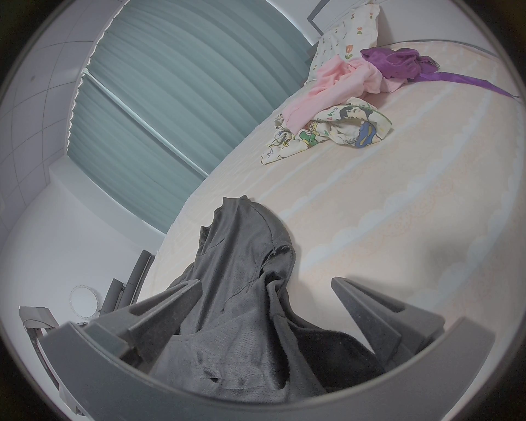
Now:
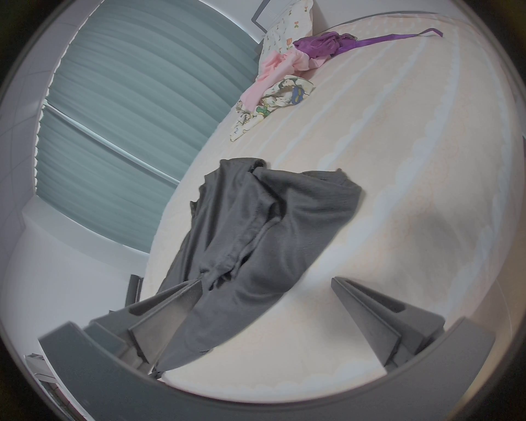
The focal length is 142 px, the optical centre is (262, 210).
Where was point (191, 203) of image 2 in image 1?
[202, 229]
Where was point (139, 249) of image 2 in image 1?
[156, 227]
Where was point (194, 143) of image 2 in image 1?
[229, 140]
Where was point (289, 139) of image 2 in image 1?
[341, 223]
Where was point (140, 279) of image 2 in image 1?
[151, 256]
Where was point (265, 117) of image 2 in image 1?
[309, 147]
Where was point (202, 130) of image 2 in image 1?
[240, 128]
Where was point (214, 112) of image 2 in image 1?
[256, 112]
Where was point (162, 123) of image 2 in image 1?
[200, 113]
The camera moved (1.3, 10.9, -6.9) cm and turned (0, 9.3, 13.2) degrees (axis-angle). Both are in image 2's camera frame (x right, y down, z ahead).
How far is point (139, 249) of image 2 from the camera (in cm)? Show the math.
Match in image 1: (156, 227)
Lens distortion: too large to triangulate
Estimated depth ≈ 191.2 cm
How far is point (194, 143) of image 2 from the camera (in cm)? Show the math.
Match in image 1: (229, 140)
Lens distortion: too large to triangulate
Estimated depth ≈ 139.6 cm
